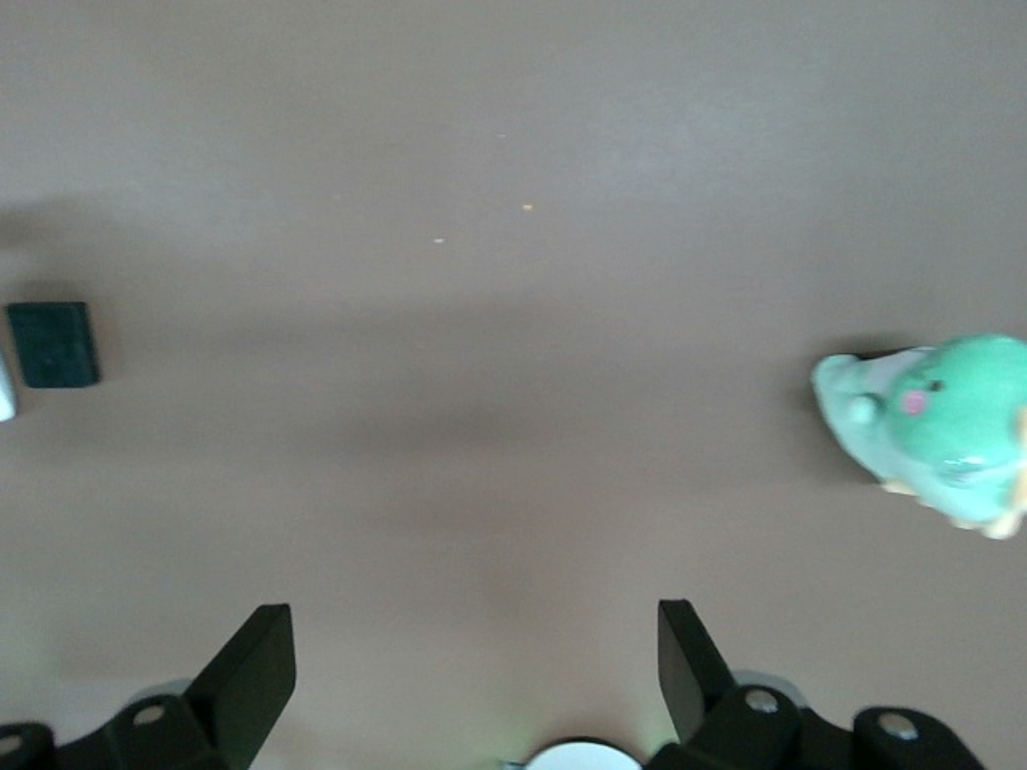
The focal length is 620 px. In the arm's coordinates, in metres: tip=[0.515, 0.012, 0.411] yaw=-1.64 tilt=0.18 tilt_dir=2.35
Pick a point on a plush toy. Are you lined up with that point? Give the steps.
Plush toy: pixel (933, 417)
Going straight down, the gripper lands at: (556, 339)
Offset right in the picture ≈ 0.248 m
Offset up in the picture ≈ -0.021 m
Picture right, in the arm's axes = (cos(yaw), sin(yaw)) = (cos(-1.64), sin(-1.64)) = (-0.069, -0.998)
Picture up, in the arm's axes = (-sin(yaw), cos(yaw)) = (0.998, -0.069)
Move = offset right × picture right + offset up × picture up = 0.248 × (-0.069, -0.998) + (-0.021) × (0.998, -0.069) = (-0.038, -0.246) m
New position = tip + move = (0.515, 0.012) + (-0.038, -0.246) = (0.477, -0.234) m
Distance to move = √((-0.038)² + (-0.246)²) = 0.249 m
Lined up (within 0.02 m)? 0.249 ≥ 0.02, so no
